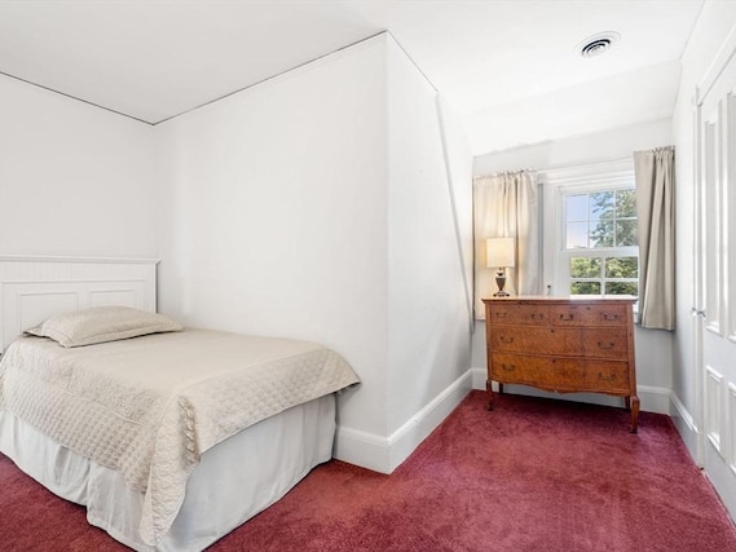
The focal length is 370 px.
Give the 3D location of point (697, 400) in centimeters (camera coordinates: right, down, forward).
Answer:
(179, 67, 196)

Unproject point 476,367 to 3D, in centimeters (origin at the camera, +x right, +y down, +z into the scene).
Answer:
(100, 84, 340)

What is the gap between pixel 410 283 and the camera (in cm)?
230

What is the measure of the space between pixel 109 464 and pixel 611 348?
9.36 feet

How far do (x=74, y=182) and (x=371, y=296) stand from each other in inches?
96.2

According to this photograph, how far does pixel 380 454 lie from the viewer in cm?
204

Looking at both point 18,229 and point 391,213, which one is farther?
point 18,229

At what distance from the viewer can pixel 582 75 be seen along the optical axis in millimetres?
2469

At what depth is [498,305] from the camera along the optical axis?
2824 millimetres

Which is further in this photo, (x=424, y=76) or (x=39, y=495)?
(x=424, y=76)

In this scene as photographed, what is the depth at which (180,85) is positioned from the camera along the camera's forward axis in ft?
8.75

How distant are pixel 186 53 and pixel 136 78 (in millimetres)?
554

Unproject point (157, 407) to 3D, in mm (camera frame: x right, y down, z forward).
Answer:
(-794, 499, 1452)

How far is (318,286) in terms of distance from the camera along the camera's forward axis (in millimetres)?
2292

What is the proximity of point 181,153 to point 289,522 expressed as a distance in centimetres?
276

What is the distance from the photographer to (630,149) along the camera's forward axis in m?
2.84

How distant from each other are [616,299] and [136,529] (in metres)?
2.87

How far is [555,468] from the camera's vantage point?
2.00m

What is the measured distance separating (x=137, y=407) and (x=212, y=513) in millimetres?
522

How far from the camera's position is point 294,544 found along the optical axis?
1.49 meters

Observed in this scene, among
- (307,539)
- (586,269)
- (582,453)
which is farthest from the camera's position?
(586,269)

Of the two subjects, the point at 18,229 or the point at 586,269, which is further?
the point at 586,269

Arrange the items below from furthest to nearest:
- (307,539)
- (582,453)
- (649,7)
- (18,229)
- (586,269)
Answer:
(586,269), (18,229), (582,453), (649,7), (307,539)
